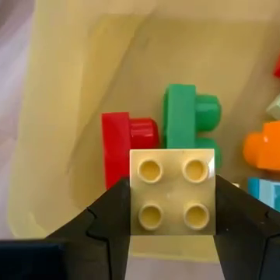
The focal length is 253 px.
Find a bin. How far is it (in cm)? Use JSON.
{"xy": [52, 117], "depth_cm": 21.1}
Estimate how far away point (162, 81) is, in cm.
21.2
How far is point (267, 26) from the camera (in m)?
0.213
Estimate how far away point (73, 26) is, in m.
0.221
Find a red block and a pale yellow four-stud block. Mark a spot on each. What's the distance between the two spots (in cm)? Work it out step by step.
Red block: pixel (127, 140), depth: about 17.1 cm
Pale yellow four-stud block: pixel (173, 190), depth: about 9.2 cm
Difference across the image: about 3.0 cm
Depth difference = 17.1 - 9.2 = 7.9 cm
Straight-line distance = sqrt(difference across the image^2 + depth difference^2) = sqrt(3.0^2 + 7.9^2) = 8.5 cm
